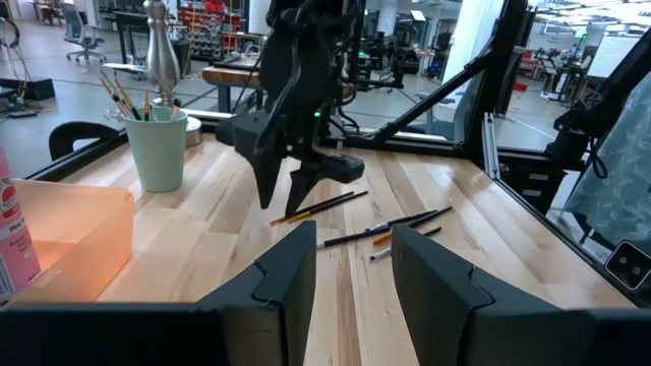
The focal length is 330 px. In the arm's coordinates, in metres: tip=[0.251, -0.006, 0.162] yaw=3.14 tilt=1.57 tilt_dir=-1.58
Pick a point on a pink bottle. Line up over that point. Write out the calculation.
Pink bottle: pixel (18, 260)
Where the gripper would land: below the image
Error right in the image: about -0.244 m
Error up in the image: about 0.128 m
Image right, in the arm's axes = (cos(yaw), sin(yaw)) = (cos(3.14), sin(3.14)) = (-1.000, 0.002)
Image up, in the arm's axes = (-sin(yaw), cos(yaw)) = (-0.002, -1.000)
Move = error right * image right + error up * image up = -0.244 * (-1.000, 0.002) + 0.128 * (-0.002, -1.000) = (0.244, -0.128) m
New position = tip + move = (0.251, -0.006) + (0.244, -0.128) = (0.495, -0.134) m
Distance to move = sqrt(0.244^2 + (-0.128)^2) = 0.276 m
Already lined up (within 0.02 m)? 0.276 >= 0.02, so no
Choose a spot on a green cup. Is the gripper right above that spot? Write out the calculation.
Green cup: pixel (157, 136)
Where the gripper would land: below the image
Error right in the image: about -0.231 m
Error up in the image: about 0.335 m
Image right, in the arm's axes = (cos(yaw), sin(yaw)) = (cos(3.14), sin(3.14)) = (-1.000, 0.002)
Image up, in the arm's axes = (-sin(yaw), cos(yaw)) = (-0.002, -1.000)
Move = error right * image right + error up * image up = -0.231 * (-1.000, 0.002) + 0.335 * (-0.002, -1.000) = (0.230, -0.335) m
New position = tip + move = (0.251, -0.006) + (0.230, -0.335) = (0.481, -0.341) m
Distance to move = sqrt(0.230^2 + (-0.335)^2) = 0.406 m
Lined up (within 0.02 m)? 0.406 >= 0.02, so no
